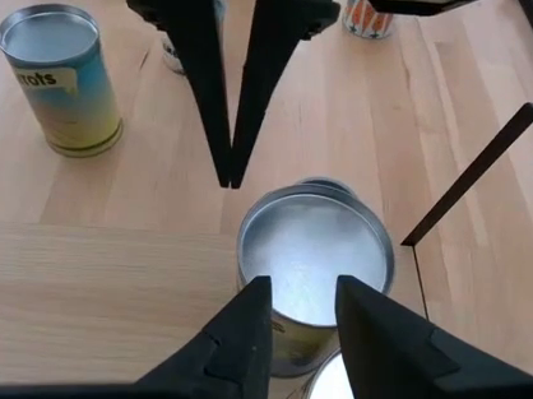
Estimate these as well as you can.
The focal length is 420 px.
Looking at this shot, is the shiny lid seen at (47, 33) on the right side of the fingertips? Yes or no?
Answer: no
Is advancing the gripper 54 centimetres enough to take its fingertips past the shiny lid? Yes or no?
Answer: yes
